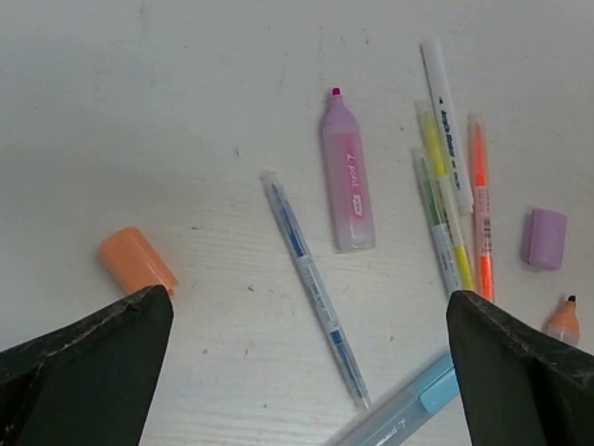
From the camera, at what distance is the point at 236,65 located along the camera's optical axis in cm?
31.6

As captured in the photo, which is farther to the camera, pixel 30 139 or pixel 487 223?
pixel 487 223

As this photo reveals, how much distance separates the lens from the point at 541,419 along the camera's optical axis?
0.082 meters

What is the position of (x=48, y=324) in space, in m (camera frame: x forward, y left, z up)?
(0.266, 0.128, -0.053)

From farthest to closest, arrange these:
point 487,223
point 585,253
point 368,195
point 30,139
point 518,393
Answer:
1. point 585,253
2. point 487,223
3. point 368,195
4. point 30,139
5. point 518,393

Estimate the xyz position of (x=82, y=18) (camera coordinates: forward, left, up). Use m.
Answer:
(0.296, 0.120, 0.115)

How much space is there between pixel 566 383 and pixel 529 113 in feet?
1.117

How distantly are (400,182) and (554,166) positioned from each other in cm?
13.0

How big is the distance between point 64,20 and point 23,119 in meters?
0.062

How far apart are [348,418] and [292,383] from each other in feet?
0.135

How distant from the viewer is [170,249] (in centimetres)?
28.8

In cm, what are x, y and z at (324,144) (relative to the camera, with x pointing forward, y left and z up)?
(31.7, -1.8, 4.8)

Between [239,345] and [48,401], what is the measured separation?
0.205 metres

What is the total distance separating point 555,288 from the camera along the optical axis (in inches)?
13.94

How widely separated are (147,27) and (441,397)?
28.2 centimetres

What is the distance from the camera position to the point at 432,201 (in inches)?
13.17

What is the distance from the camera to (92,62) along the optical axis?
29.3cm

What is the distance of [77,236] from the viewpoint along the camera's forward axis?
0.276 meters

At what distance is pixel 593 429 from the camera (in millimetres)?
66

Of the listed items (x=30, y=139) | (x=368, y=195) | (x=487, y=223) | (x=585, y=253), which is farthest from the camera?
(x=585, y=253)

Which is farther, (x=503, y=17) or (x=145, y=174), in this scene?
(x=503, y=17)

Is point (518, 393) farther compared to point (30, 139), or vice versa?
point (30, 139)

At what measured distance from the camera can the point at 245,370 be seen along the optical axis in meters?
0.288
